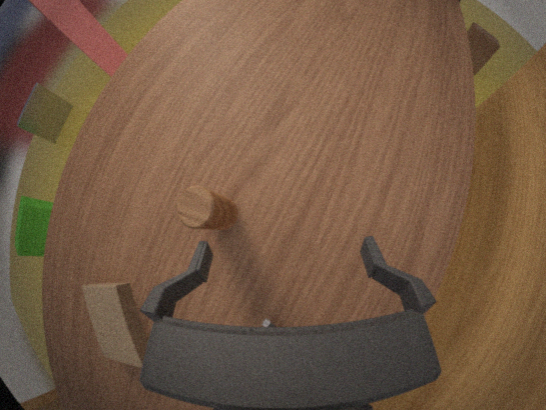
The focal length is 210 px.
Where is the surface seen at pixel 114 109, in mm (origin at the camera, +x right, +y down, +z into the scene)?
(-244, -138, 235)

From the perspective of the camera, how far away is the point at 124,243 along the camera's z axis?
20.2 centimetres

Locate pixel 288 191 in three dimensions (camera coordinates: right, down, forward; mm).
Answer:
(14, -12, 182)

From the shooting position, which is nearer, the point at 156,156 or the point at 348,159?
the point at 348,159

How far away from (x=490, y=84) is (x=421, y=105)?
6.930ft

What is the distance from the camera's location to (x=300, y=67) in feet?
0.64

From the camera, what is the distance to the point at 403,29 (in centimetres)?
18.5

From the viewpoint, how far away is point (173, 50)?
233 millimetres

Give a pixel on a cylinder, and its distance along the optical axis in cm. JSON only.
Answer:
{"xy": [206, 209], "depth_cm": 13.3}

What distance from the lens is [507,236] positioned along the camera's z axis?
252mm

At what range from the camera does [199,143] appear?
0.659ft

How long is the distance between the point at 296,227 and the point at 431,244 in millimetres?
129

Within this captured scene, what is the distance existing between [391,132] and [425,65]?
5.12 inches

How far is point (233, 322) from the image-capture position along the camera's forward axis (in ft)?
0.57

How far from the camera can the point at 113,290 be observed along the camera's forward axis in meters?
0.17

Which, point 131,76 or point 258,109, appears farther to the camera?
point 131,76

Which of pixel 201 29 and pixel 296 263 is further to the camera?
pixel 201 29

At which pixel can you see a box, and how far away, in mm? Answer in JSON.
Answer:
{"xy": [116, 322], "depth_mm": 167}

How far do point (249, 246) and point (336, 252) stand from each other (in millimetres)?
75
